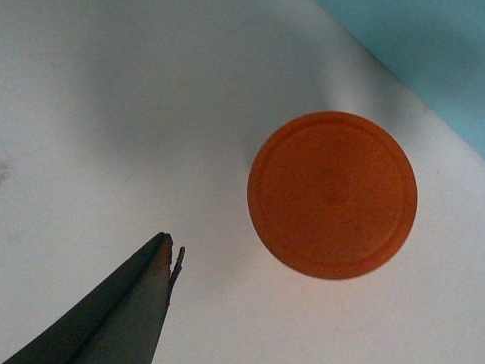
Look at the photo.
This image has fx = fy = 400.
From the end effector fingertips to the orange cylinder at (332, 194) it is 1.3 cm.
